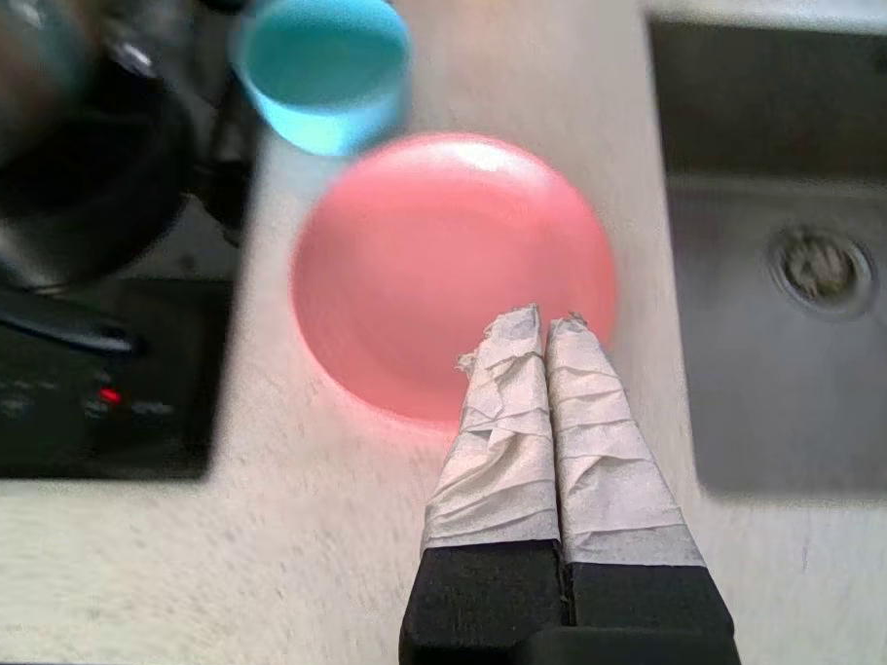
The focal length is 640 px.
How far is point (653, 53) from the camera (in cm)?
57.3
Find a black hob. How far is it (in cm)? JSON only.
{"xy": [43, 271], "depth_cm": 39.1}
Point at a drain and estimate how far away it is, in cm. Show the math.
Location: (818, 261)
Opposite edges: (770, 253), (873, 288)
Size in the image = sqrt((873 - 770)**2 + (288 - 253)**2) = 109 px
True size ~ 11.4 cm
Distance from the camera = focal length * true size / size in the image = 640 * 11.4 / 109 = 66.9 cm
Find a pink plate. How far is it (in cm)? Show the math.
Location: (455, 235)
Opposite edges: (307, 346), (581, 197)
Size in the image = sqrt((581 - 307)**2 + (346 - 197)**2) = 312 px
True size ~ 19.1 cm
Distance from the camera = focal length * true size / size in the image = 640 * 19.1 / 312 = 39.2 cm
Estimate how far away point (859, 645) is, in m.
0.34
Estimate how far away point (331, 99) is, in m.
0.44
